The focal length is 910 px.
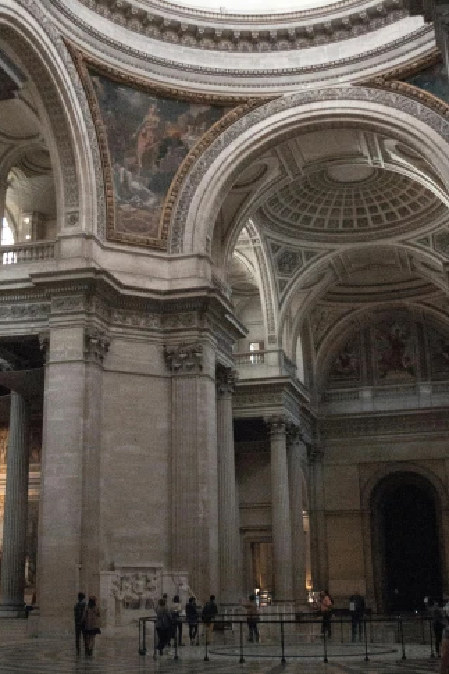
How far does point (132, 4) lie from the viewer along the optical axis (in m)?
20.9

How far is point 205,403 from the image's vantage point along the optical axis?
2067 centimetres

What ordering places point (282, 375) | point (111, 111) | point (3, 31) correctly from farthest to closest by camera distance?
point (282, 375) > point (111, 111) > point (3, 31)

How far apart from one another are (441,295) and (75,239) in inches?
723

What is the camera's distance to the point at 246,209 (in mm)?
24357

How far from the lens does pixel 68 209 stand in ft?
66.1

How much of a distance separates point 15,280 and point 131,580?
6.86 metres

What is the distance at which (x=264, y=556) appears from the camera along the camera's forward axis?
1243 inches

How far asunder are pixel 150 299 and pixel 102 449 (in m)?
3.66

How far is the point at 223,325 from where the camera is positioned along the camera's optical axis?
22521 mm

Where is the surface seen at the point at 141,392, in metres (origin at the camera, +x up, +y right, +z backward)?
(-1.23, -1.86, -20.30)

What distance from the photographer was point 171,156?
21.7 metres

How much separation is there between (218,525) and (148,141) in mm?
9331

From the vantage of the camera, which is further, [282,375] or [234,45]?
[282,375]

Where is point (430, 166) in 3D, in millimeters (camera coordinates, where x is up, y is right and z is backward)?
(4341, 5218, -22913)

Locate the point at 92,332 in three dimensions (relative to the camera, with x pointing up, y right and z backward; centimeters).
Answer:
(9, -280, -1916)

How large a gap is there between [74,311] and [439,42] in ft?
35.6

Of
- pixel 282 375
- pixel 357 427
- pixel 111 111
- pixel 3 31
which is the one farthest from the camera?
pixel 357 427

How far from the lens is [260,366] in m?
29.9

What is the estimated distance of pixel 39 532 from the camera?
1828cm

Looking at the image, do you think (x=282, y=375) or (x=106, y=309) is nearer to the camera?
(x=106, y=309)

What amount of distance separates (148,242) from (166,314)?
5.87 ft
